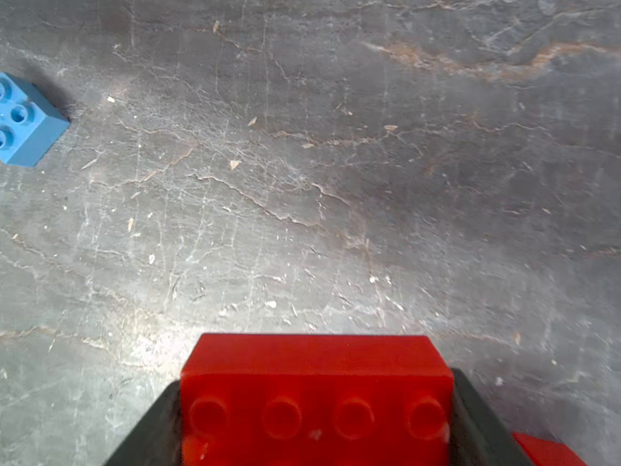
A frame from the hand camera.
60 mm forward along the gripper axis — would that still leave it short of the square blue lego brick at (13, 120)? True or false? true
Need to align with the square blue lego brick at (13, 120): what's my horizontal and vertical correction? Report lengths in mm. 150 mm to the left and 42 mm up should do it.
